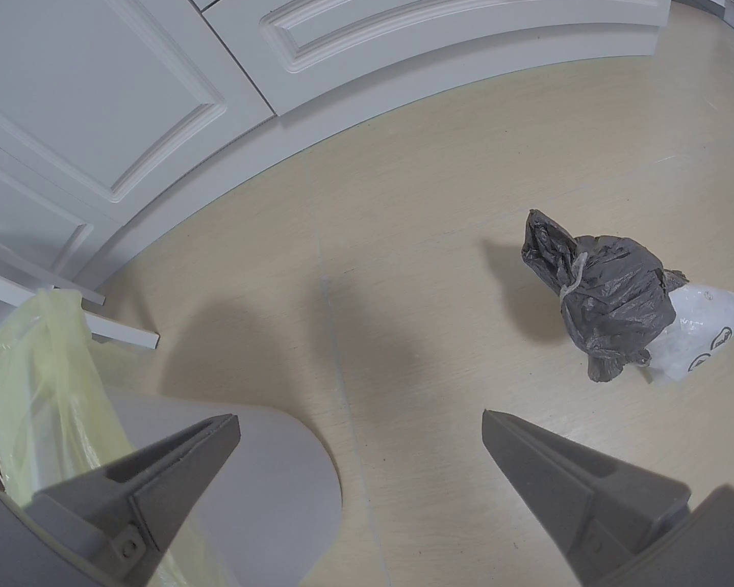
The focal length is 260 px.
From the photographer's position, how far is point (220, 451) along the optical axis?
73 mm

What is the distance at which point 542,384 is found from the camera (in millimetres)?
203

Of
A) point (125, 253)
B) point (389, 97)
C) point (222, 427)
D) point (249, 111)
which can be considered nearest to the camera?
point (222, 427)

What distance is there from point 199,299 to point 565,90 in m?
0.673

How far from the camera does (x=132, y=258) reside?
51.7 cm

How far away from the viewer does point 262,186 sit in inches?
16.37

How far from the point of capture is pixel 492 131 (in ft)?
1.004

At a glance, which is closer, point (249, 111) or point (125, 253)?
point (249, 111)

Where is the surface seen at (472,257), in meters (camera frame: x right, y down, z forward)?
(0.109, -0.037, 0.263)

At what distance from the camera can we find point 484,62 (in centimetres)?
31.1

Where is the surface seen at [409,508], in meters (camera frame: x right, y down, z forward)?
(0.041, 0.197, 0.203)

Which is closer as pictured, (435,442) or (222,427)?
(222,427)

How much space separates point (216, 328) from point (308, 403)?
183 millimetres

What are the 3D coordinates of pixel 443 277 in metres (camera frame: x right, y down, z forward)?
(0.079, -0.016, 0.267)

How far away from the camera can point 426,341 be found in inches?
9.92

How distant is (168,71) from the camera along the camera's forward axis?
0.218 meters

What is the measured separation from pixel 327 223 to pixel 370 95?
219mm

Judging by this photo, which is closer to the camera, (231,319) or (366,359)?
(366,359)

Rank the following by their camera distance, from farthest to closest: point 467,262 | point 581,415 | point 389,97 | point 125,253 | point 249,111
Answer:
point 125,253 → point 389,97 → point 249,111 → point 467,262 → point 581,415

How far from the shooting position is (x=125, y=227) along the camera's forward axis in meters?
0.426

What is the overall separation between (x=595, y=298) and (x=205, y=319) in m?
0.447

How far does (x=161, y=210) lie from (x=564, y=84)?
2.522 feet

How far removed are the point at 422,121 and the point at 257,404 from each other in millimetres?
453
